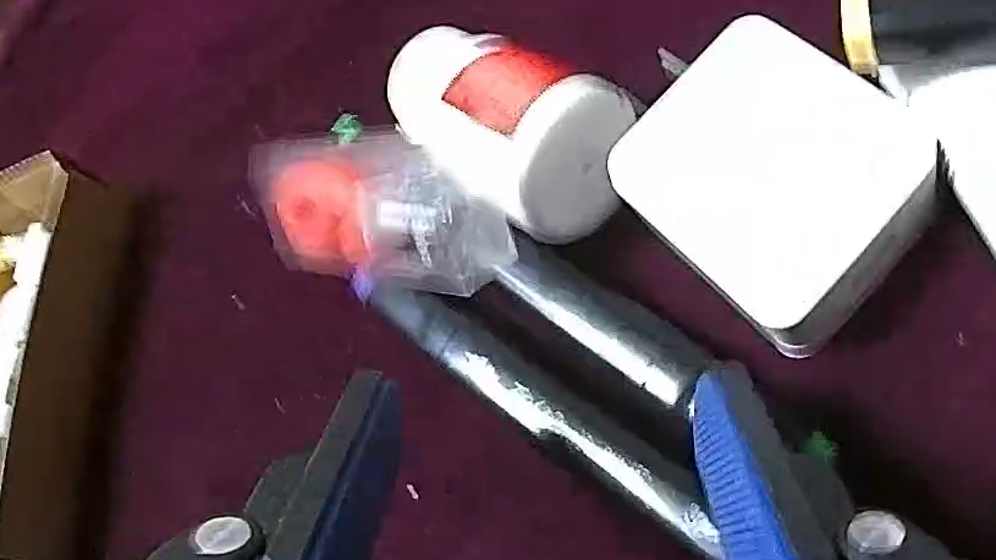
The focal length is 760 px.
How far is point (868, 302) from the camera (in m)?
0.131
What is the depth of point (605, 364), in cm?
13.9
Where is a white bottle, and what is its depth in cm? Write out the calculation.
Location: (506, 121)
Endpoints: (479, 196), (539, 54)
Apparent size = sqrt((539 - 479)**2 + (196 - 54)**2) = 154 px
Actual size ~ 3.2 cm
Depth = focal length * actual size / apparent size = 760 * 3.2 / 154 = 15.8 cm
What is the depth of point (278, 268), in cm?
21.0
